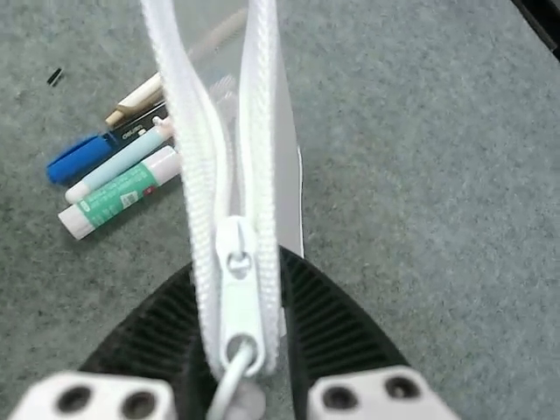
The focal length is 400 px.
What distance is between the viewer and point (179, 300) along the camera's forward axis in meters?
0.104

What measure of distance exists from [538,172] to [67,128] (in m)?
0.399

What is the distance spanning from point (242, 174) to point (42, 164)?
19.4 cm

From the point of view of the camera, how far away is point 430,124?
34.4cm

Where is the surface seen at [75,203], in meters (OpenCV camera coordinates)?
(-0.118, -0.002, 0.235)

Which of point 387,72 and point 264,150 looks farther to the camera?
point 387,72

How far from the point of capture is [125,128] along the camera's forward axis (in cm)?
25.7

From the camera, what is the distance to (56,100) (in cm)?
25.1

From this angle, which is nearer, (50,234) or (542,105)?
(50,234)

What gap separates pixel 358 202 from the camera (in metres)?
0.308

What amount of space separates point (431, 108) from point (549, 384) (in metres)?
0.258

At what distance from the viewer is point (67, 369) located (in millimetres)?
230

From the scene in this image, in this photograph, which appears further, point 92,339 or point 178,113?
point 92,339

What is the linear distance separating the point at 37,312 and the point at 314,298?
0.198m

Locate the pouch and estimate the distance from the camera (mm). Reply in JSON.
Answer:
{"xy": [219, 130], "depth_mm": 103}

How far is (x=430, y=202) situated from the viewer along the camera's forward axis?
33.0 cm

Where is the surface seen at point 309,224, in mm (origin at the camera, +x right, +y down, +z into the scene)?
(25, 13, 292)

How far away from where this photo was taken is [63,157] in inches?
9.57
